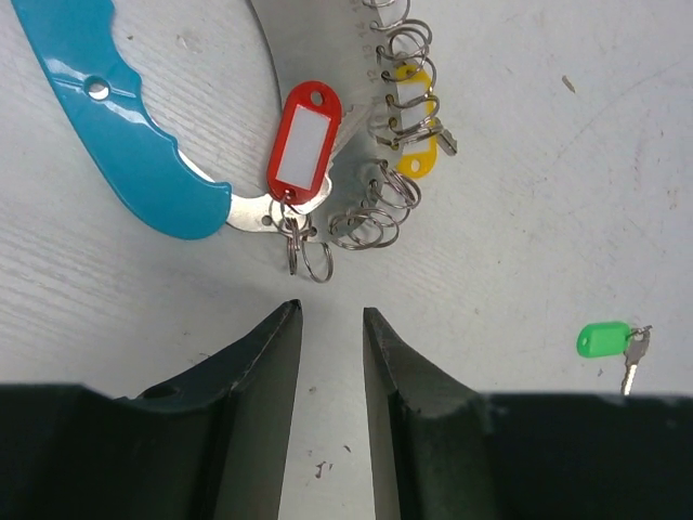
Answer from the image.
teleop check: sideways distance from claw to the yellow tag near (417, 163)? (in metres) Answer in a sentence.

For the fingers to line up with the yellow tag near (417, 163), the hand should shift 0.038 m right.

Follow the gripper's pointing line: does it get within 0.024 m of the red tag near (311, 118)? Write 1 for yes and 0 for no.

0

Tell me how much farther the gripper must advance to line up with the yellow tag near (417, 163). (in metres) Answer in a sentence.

Measured along the approach axis, the fingertips are short of the yellow tag near (417, 163) by 0.081 m.

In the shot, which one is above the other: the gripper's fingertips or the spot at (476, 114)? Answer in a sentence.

The spot at (476, 114) appears above the gripper's fingertips in the shot.

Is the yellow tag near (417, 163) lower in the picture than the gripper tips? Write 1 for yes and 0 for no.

0.

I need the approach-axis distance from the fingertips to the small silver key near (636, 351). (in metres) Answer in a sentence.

Looking down the gripper's axis, the fingertips are behind the small silver key near (636, 351) by 0.063 m.

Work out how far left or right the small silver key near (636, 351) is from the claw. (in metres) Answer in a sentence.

Compared with the fingertips, the small silver key near (636, 351) sits off to the side by 0.210 m right.

